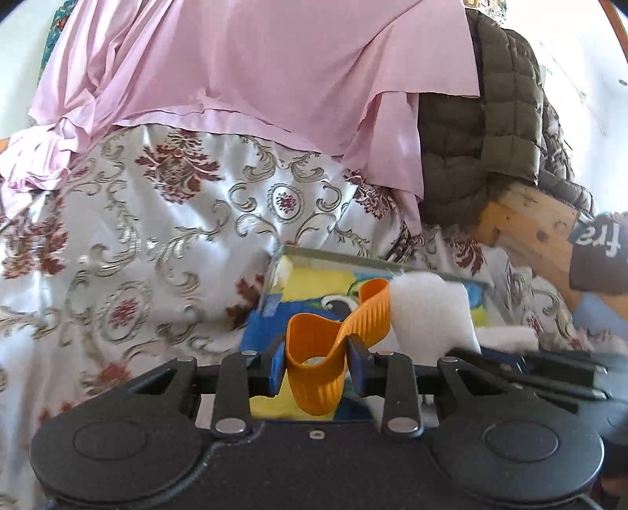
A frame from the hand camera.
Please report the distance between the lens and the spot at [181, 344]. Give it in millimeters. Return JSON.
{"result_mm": 294}
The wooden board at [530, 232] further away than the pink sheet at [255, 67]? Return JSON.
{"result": false}
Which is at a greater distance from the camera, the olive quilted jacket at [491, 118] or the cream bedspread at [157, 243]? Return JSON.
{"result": "olive quilted jacket"}
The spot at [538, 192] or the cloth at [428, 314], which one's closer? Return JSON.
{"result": "cloth at [428, 314]"}
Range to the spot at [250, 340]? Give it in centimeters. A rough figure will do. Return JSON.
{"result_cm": 27}
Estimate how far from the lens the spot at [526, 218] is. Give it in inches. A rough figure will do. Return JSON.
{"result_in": 21}
